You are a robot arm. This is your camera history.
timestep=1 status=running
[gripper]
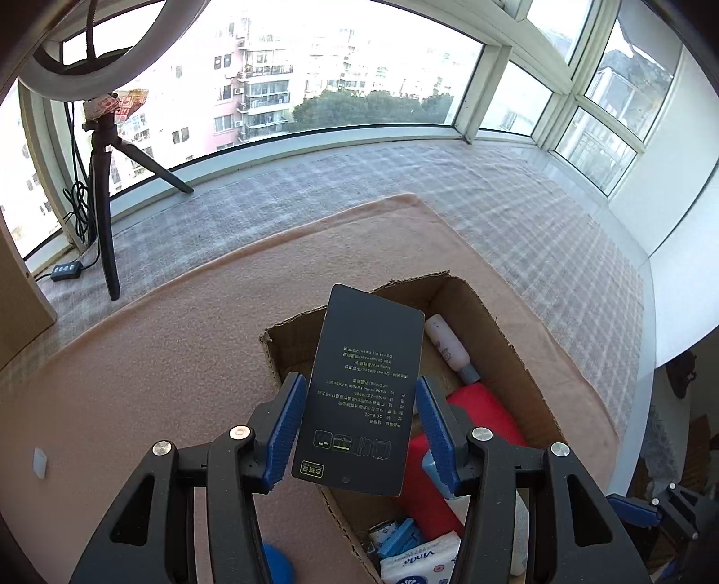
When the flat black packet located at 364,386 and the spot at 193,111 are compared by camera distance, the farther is the spot at 193,111.
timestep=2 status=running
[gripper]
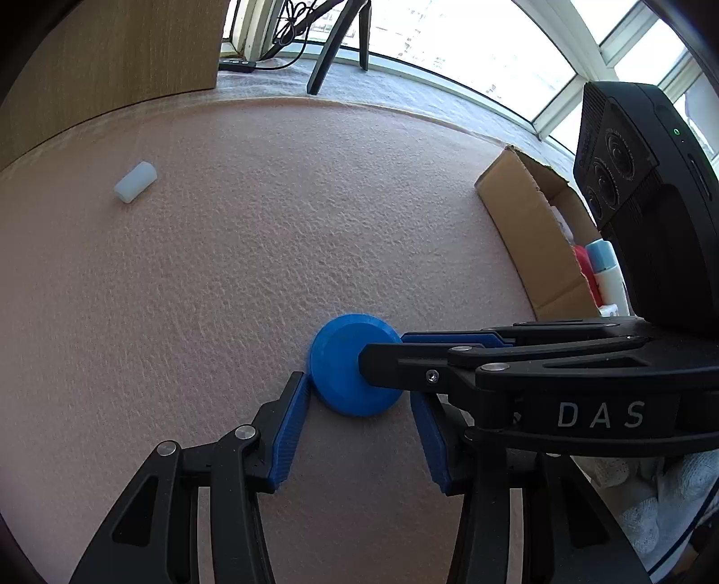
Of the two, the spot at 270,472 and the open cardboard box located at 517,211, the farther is the open cardboard box located at 517,211.
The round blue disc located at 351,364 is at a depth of 128 mm.
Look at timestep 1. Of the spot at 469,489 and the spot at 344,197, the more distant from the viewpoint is the spot at 344,197.
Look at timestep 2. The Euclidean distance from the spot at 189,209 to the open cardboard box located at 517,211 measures 277 mm.
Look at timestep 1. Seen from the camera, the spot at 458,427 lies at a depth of 80 mm.
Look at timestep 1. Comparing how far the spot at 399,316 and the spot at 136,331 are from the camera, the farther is the spot at 136,331.
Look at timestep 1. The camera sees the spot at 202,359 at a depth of 218 mm.
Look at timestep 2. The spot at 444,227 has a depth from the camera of 226 mm.
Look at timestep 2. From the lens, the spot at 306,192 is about 186 mm away.
